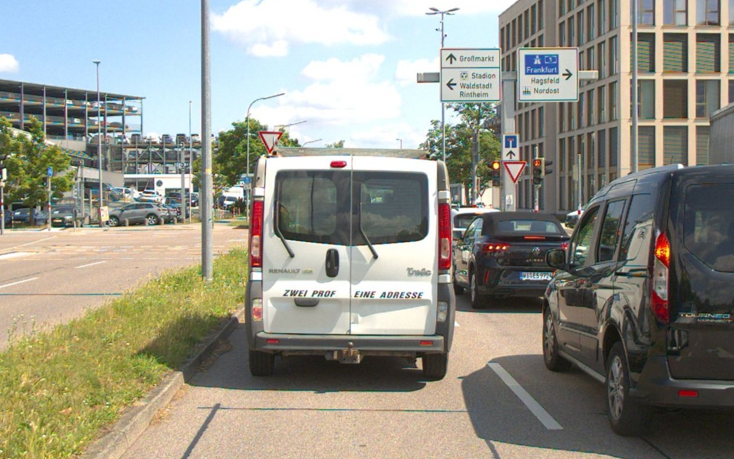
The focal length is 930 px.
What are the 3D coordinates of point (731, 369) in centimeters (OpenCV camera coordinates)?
(228, 84, 586)

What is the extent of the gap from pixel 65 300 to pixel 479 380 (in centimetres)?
936

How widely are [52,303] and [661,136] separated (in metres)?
66.0

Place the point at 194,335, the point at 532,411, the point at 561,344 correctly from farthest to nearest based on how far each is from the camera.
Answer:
1. the point at 194,335
2. the point at 561,344
3. the point at 532,411

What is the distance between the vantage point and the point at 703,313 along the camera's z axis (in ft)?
19.1

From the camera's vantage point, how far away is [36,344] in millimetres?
9206

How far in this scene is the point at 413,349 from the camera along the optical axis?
7939 millimetres

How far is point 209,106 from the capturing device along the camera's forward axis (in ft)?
52.7

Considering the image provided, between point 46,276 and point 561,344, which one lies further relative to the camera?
point 46,276

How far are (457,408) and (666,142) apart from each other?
71094 mm

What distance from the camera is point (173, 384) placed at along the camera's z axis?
7.58m

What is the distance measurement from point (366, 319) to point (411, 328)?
0.40 m

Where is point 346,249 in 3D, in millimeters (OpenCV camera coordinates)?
(-174, 167, 8006)

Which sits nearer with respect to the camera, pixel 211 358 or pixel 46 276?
pixel 211 358

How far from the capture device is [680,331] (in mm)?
5932

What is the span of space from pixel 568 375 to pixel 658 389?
2.97 metres

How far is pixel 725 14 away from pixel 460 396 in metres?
74.2

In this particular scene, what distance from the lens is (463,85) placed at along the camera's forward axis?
31.6 metres

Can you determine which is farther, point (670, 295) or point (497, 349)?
point (497, 349)

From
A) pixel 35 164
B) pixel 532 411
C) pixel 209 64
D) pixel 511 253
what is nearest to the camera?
pixel 532 411

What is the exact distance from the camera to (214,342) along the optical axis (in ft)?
33.0

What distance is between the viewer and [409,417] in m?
6.92

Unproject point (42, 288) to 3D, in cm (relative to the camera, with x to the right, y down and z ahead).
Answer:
(-635, 109, 1823)
